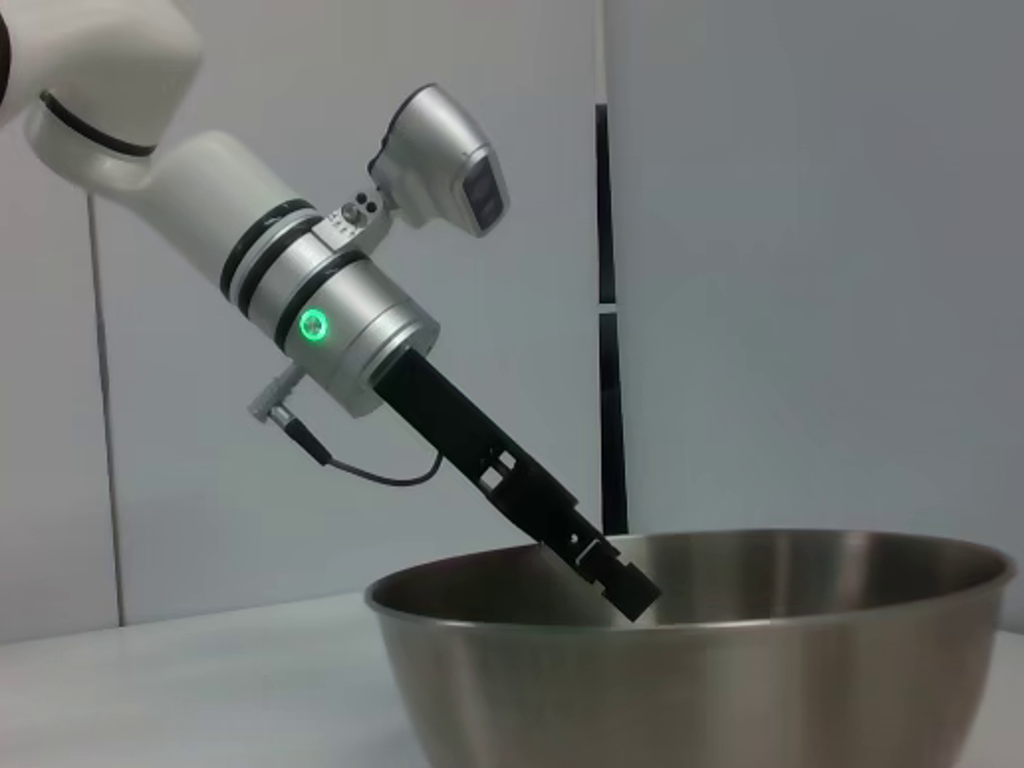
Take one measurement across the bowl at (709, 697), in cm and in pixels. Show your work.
Real span ≈ 19.0 cm
Edges: (412, 718), (981, 697)
Apparent span = √((981 − 412)² + (718 − 697)²) = 569 px
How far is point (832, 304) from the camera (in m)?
0.817
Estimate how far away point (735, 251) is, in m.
0.890
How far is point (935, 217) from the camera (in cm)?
73.9
